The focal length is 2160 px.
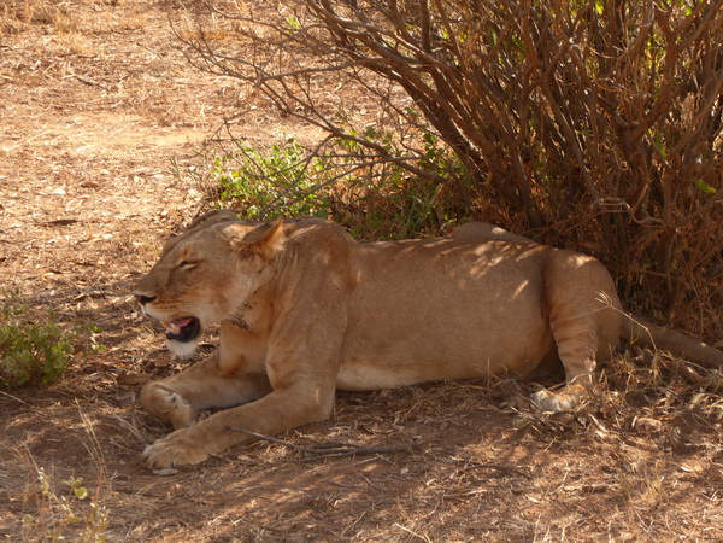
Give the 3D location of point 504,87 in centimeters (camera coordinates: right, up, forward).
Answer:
(71, 92, 1078)

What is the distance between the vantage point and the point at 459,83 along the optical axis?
10094 mm

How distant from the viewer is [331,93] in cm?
1841

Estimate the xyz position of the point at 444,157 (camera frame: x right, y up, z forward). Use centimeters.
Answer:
(46, 63, 1205)

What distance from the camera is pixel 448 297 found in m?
9.44

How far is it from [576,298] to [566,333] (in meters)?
0.16

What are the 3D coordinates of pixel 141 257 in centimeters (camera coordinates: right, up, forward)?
(-130, 8, 1276)

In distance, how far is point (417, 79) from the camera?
9.91m

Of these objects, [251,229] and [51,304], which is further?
[51,304]

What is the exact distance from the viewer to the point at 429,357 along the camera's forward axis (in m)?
9.38

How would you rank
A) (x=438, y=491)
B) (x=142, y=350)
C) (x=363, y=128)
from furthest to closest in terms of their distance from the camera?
(x=363, y=128)
(x=142, y=350)
(x=438, y=491)

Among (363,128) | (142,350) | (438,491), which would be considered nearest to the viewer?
(438,491)

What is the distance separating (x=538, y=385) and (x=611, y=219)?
1490 millimetres

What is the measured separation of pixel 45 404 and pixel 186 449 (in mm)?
1276

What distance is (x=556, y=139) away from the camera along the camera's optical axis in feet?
35.0

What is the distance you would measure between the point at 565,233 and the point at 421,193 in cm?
143

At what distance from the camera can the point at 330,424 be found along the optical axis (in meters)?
8.90

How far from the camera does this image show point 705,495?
7762 millimetres

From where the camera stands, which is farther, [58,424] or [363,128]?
[363,128]

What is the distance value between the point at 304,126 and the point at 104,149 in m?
1.65

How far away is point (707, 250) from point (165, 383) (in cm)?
278

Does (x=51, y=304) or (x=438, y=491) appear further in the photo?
(x=51, y=304)

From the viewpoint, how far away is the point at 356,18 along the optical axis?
11.4 metres
